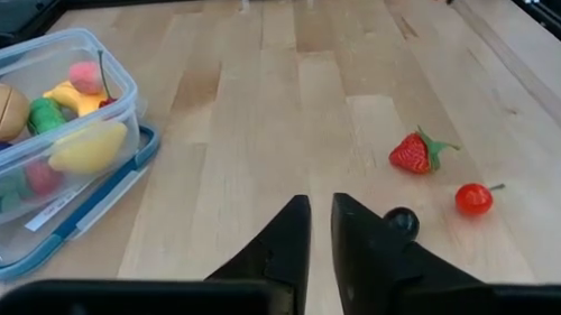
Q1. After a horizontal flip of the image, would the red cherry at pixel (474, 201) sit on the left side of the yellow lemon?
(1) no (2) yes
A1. 2

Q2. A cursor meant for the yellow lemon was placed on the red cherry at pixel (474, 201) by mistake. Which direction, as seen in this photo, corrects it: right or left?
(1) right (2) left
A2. 2

